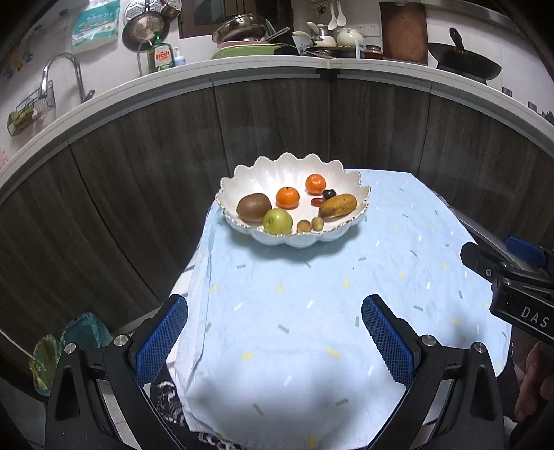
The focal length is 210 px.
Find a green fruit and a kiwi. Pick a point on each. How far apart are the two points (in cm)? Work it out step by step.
Green fruit: pixel (277, 221), depth ≈ 33.8 cm
Kiwi: pixel (252, 207), depth ≈ 36.6 cm
Difference across the image ≈ 5.0 cm
Depth difference = 36.6 - 33.8 = 2.8 cm
Straight-line distance = sqrt(difference across the image^2 + depth difference^2) = sqrt(5.0^2 + 2.8^2) = 5.7 cm
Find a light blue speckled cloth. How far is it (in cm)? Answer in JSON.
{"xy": [279, 364], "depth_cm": 21.3}
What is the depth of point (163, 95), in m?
0.38
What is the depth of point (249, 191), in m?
0.46
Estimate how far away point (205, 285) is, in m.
0.30
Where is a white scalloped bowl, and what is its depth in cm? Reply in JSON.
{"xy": [266, 177], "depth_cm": 47.9}
